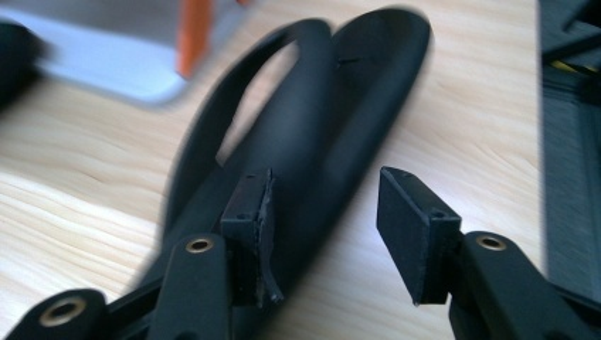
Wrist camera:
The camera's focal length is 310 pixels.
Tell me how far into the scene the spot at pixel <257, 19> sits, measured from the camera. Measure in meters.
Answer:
The depth is 0.295 meters.
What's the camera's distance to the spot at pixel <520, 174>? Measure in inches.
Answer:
8.6 inches or so.
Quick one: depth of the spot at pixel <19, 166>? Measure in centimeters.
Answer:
Looks like 21.2 centimeters.
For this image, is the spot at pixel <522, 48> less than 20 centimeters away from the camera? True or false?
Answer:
false
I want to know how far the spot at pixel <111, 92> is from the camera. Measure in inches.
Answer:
9.6 inches or so.
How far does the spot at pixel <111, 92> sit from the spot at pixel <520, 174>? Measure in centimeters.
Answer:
Around 31.7 centimeters, point to point.
